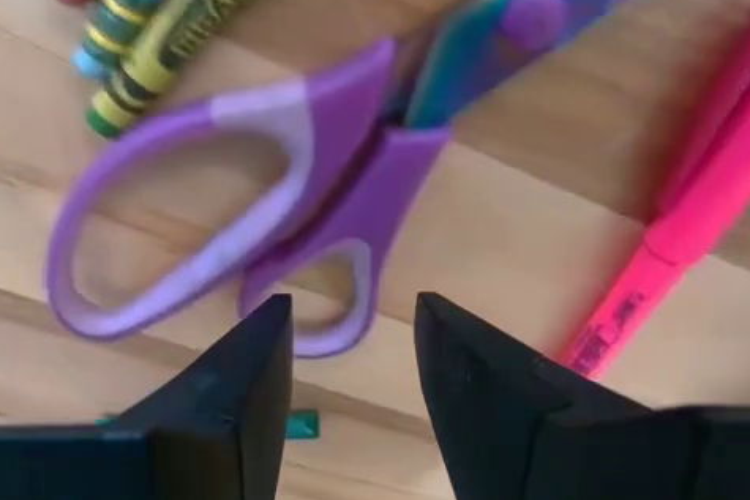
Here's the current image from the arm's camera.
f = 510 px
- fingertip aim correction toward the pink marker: right 7.0 centimetres, up 2.0 centimetres
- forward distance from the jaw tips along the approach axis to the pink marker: 0.6 centimetres
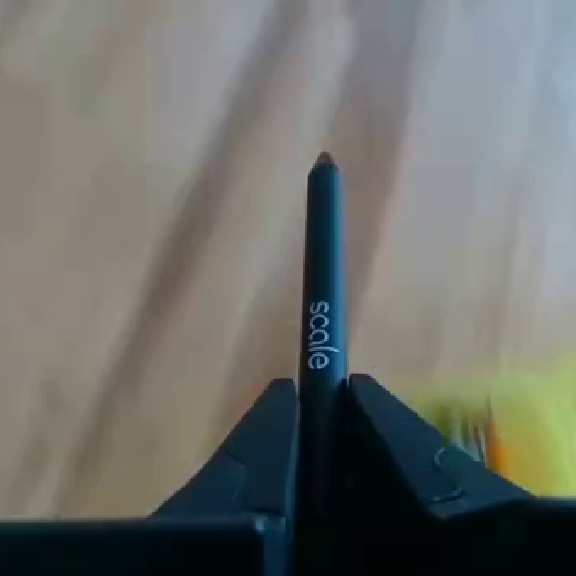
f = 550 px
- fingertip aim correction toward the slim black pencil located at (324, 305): right 0.1 centimetres, up 1.8 centimetres
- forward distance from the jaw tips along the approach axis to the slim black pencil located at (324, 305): 0.6 centimetres
